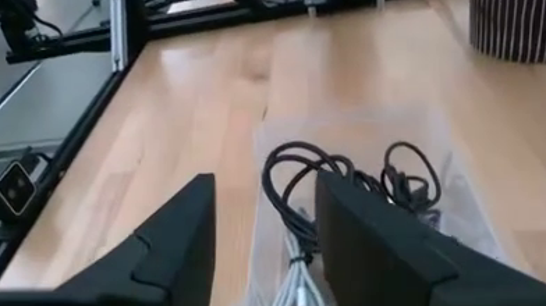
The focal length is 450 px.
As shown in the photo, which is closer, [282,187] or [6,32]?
[282,187]

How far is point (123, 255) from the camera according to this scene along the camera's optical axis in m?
0.065

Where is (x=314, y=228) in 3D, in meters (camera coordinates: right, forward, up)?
(0.028, 0.331, -0.053)

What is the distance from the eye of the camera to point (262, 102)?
0.536 metres

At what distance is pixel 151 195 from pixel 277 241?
14.2 cm

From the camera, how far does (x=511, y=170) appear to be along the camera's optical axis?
0.387m

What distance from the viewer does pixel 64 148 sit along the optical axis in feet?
1.692

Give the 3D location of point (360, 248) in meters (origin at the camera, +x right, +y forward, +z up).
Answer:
(0.015, 0.084, -0.017)

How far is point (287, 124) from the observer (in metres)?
0.488

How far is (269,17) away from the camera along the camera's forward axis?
74.7cm

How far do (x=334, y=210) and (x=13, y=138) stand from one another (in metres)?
2.518

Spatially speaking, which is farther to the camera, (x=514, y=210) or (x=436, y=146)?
(x=436, y=146)

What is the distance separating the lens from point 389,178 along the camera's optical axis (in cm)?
33.5

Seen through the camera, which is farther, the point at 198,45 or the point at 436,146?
the point at 198,45

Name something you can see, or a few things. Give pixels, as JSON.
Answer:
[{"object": "pale cable", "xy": [298, 296]}]

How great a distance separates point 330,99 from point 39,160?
333 millimetres

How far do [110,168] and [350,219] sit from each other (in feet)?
1.425

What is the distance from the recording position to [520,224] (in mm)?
344
